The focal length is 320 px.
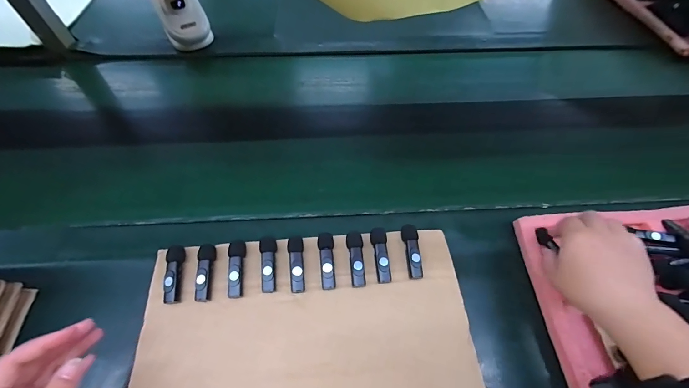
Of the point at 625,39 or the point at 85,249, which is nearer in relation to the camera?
the point at 85,249

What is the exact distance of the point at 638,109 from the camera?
63.5 centimetres

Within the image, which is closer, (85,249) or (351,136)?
(85,249)

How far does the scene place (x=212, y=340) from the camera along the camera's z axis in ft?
1.098

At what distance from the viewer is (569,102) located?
2.069 feet

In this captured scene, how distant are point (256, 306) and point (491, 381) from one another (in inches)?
10.98

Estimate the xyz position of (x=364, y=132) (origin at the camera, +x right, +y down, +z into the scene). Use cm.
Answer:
(3.8, -11.5, 59.8)

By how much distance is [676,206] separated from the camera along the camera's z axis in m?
0.454

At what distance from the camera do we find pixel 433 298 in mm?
357

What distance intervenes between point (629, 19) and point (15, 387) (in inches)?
48.27

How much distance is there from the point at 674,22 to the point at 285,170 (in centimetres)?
92.9

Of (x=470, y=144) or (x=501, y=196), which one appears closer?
(x=501, y=196)

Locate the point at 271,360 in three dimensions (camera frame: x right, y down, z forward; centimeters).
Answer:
(-7.6, 17.2, 32.9)

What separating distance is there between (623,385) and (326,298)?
0.278 m

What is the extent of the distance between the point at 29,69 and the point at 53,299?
1.950ft

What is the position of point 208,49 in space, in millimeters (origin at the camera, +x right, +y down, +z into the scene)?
(-290, -307, 677)

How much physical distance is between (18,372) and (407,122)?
57.6 cm

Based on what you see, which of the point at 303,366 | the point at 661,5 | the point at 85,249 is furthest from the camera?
the point at 661,5

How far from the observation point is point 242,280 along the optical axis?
36.0 cm

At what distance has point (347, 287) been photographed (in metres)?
0.361

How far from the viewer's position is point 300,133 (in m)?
0.609

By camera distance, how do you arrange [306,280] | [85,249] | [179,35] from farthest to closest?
[179,35]
[85,249]
[306,280]

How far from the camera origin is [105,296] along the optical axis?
0.422m
